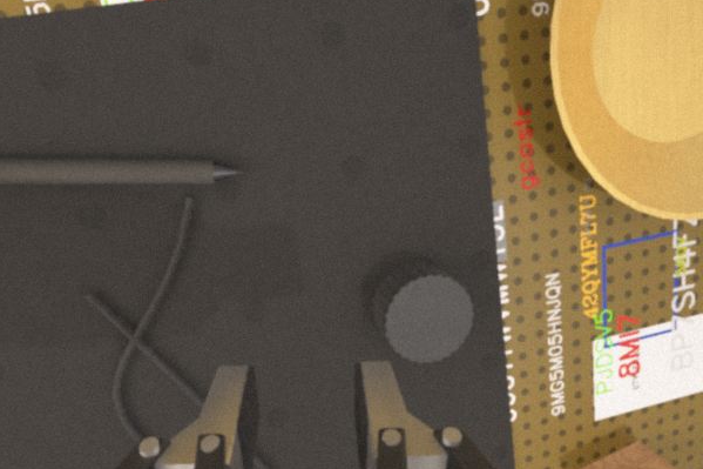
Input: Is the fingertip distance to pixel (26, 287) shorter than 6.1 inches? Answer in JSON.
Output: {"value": true}
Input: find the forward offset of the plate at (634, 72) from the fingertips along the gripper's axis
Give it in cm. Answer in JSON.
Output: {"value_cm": 10.6}
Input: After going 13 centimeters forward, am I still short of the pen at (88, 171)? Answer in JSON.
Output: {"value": false}
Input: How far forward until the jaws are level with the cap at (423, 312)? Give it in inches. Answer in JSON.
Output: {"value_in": 1.9}
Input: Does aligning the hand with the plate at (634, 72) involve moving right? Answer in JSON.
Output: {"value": true}
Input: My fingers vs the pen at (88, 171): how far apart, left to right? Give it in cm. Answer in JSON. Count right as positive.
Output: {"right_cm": -8.1}
